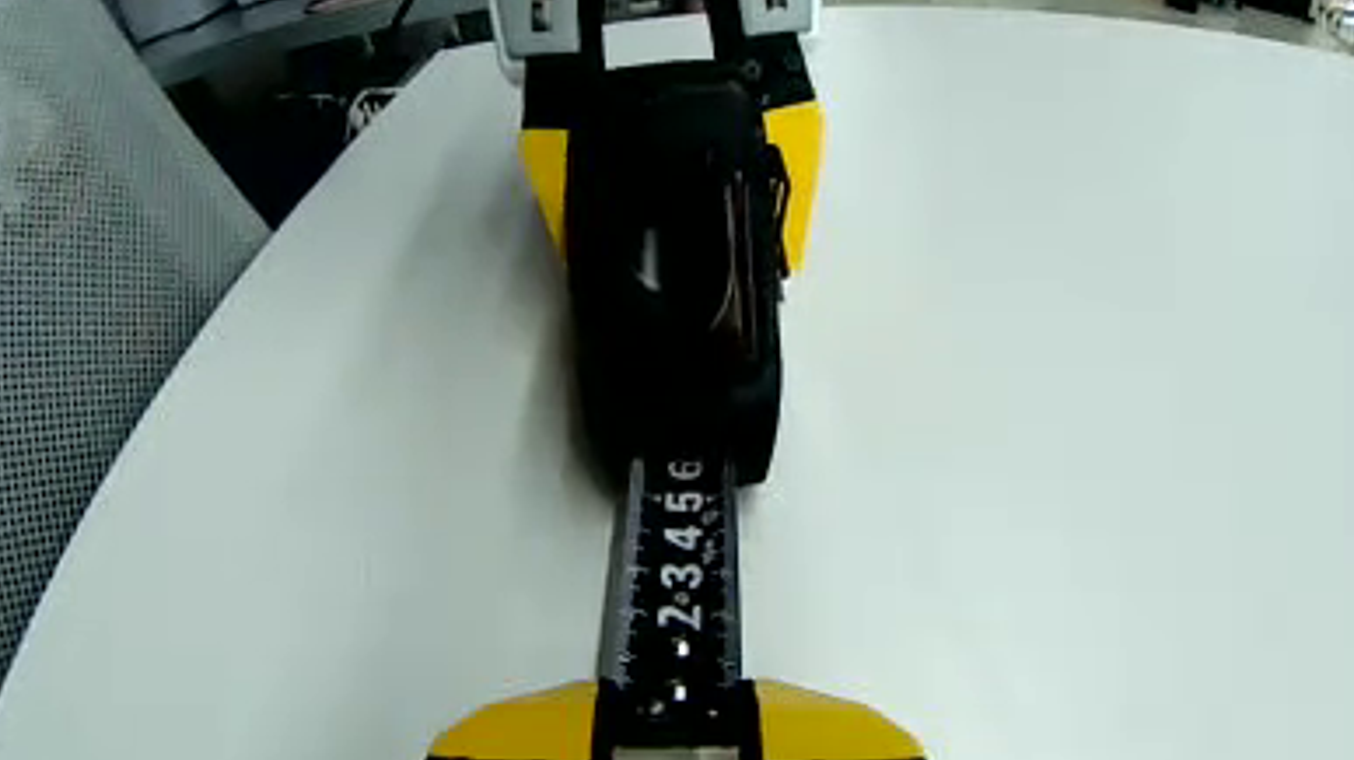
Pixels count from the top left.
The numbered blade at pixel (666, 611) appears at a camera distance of 5 in.
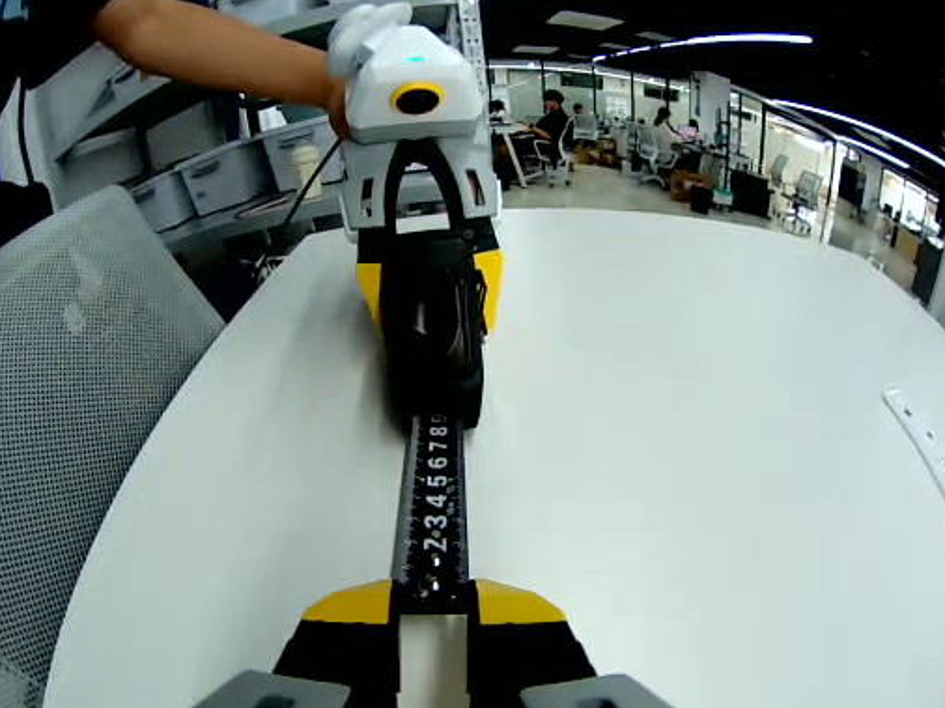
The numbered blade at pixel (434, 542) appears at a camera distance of 5 in.
